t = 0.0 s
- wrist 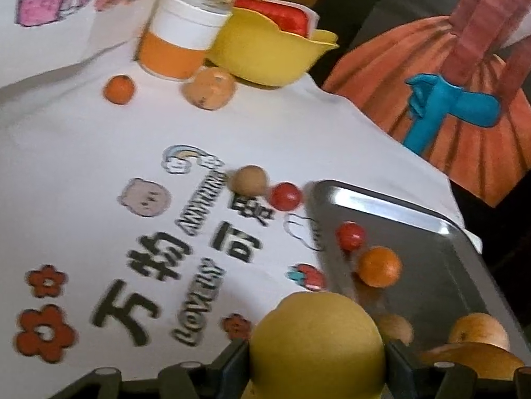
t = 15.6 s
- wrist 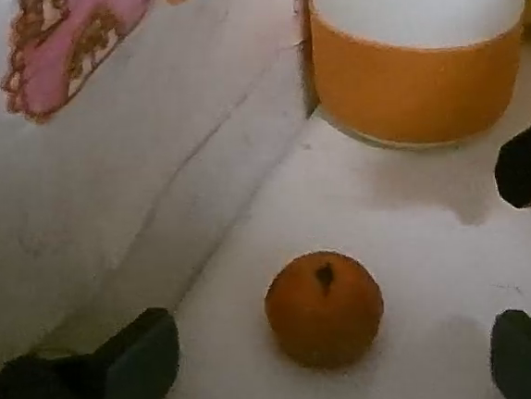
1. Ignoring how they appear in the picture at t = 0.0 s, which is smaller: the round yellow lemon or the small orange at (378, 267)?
the small orange
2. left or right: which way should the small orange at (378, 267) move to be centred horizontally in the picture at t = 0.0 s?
left
